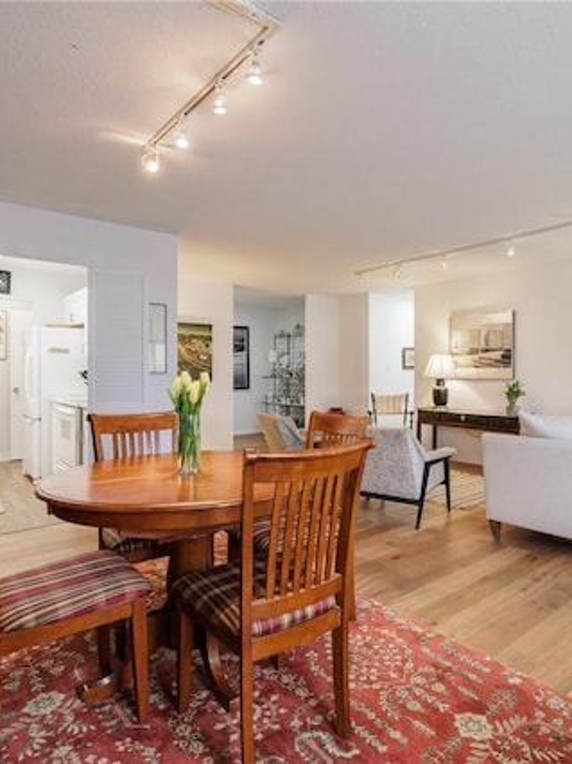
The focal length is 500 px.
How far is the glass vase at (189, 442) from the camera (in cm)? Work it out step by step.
Endpoints: (189, 411), (189, 475)
True size ≈ 25.9 cm
Size in the image = 475 - 411 = 64 px
Depth = focal length · true size / size in the image = 500 · 25.9 / 64 = 202.3 cm
